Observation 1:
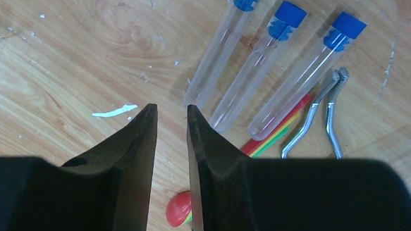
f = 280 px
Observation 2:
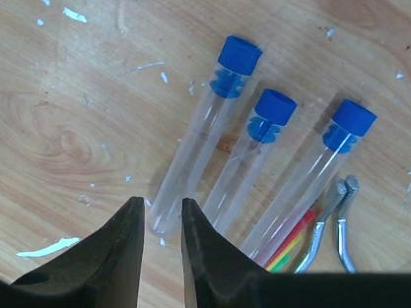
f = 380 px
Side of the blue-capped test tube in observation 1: right.
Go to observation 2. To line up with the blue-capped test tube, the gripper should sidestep right.
